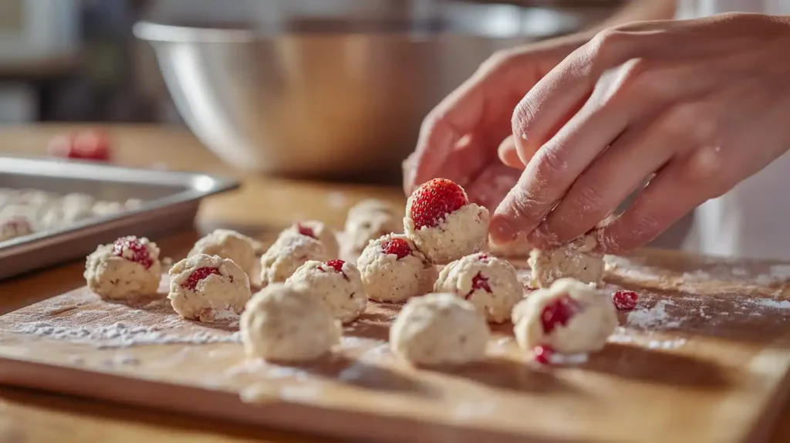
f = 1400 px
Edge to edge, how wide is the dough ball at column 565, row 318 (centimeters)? The dough ball at column 565, row 318: about 3.5 cm.
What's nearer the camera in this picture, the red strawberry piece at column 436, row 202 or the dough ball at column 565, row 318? It's the dough ball.
